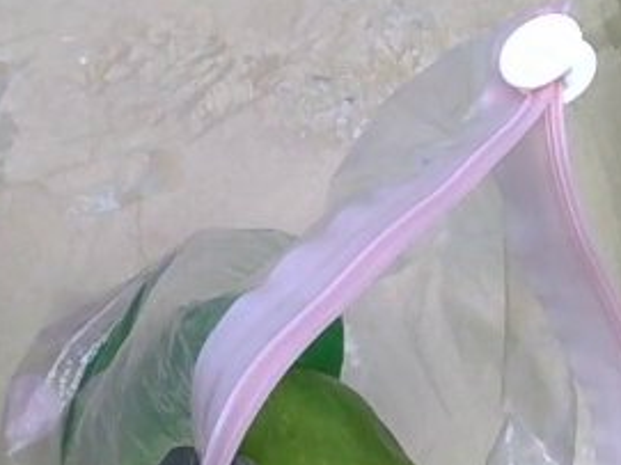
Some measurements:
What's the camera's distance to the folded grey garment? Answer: not in frame
